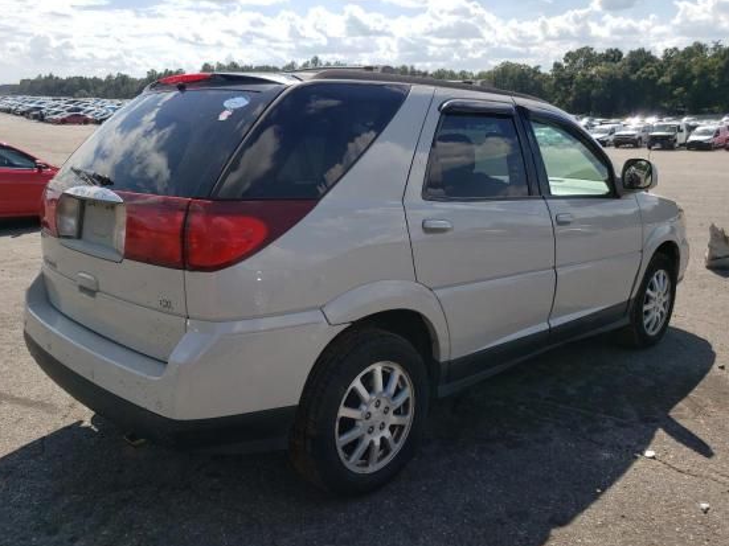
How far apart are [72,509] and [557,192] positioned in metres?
3.15

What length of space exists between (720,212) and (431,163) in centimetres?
1234

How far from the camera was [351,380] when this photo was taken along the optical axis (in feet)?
9.81

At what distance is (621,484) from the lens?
343 centimetres

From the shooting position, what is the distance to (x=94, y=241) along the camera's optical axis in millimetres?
3047

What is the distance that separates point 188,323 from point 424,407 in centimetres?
132

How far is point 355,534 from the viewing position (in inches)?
116

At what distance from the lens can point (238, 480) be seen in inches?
132

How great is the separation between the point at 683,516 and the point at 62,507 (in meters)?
2.80

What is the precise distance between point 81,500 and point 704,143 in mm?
44411

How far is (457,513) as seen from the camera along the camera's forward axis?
3.12 meters

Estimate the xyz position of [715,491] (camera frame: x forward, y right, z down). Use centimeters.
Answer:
(339, 170, 106)

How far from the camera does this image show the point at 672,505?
128 inches

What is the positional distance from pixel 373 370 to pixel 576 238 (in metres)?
1.84

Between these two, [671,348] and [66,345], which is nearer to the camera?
[66,345]

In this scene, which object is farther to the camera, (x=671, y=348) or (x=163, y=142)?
(x=671, y=348)

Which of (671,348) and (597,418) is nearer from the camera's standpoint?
(597,418)

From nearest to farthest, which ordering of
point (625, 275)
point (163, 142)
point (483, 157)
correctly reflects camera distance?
point (163, 142) → point (483, 157) → point (625, 275)

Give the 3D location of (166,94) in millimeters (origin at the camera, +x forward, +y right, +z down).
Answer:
(3381, -982, -884)

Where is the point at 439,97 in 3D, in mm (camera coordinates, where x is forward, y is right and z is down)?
(3531, 385, -901)

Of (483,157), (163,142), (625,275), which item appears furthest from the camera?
(625,275)

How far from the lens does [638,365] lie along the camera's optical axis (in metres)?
5.13

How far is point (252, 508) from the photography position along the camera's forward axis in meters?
3.12
